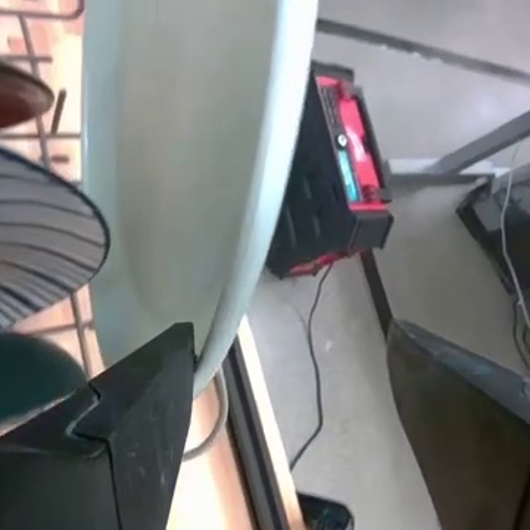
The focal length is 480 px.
(1) Move the jaws to point at the large pale plate located at [190, 164]: how far each way?
a: left by 0.031 meters and down by 0.033 meters
b: left by 0.031 meters and up by 0.033 meters
c: right by 0.031 meters and up by 0.033 meters
d: right by 0.031 meters and down by 0.033 meters
Solution: b
(2) the depth at the large pale plate located at [190, 164]?
a: 0.363 meters
b: 0.087 meters
c: 0.226 meters
d: 0.140 meters
Solution: d
